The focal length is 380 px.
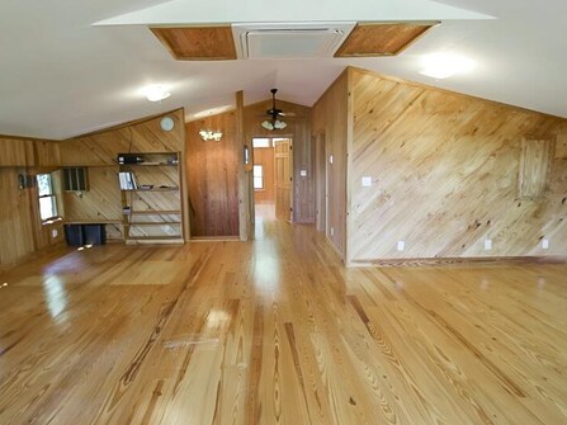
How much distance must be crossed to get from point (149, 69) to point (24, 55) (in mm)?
1400

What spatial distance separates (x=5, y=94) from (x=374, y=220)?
4546 mm

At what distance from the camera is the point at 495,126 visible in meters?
5.45

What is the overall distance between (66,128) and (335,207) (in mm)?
4438

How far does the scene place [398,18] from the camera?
3096 mm

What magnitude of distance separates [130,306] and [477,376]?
313 centimetres

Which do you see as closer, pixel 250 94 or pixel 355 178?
pixel 355 178

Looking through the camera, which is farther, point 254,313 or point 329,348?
point 254,313

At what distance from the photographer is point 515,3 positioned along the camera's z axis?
107 inches

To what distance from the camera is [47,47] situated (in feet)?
9.51

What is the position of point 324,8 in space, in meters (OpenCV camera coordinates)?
(0.31, -1.59, 3.09)

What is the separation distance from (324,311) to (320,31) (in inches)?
99.4

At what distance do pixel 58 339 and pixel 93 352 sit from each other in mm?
444

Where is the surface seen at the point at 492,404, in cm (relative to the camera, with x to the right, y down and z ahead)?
(124, 114, 230)

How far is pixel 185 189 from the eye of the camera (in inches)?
285

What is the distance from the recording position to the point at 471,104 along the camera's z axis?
5390 mm

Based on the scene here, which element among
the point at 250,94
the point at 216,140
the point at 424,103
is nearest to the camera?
the point at 424,103

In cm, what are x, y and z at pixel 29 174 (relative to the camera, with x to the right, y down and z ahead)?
(-404, -60, 589)

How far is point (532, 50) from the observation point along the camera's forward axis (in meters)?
3.41

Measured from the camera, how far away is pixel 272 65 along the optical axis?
5185 mm

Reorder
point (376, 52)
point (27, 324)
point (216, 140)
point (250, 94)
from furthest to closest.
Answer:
1. point (216, 140)
2. point (250, 94)
3. point (376, 52)
4. point (27, 324)

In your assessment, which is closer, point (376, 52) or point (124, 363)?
point (124, 363)

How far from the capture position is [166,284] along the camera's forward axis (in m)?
4.55
